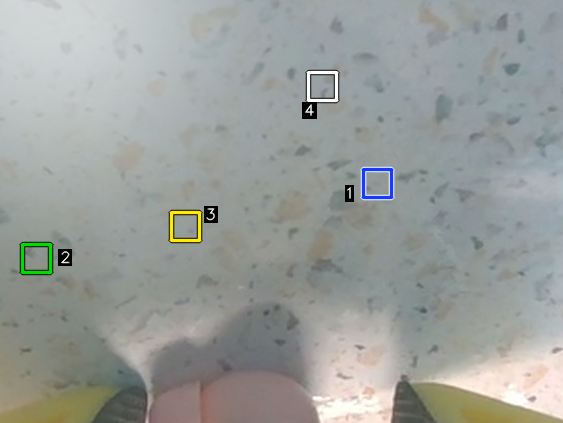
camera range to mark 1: 0.083 m
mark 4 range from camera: 0.075 m
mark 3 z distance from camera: 0.081 m
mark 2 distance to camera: 0.079 m
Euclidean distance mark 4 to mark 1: 0.015 m
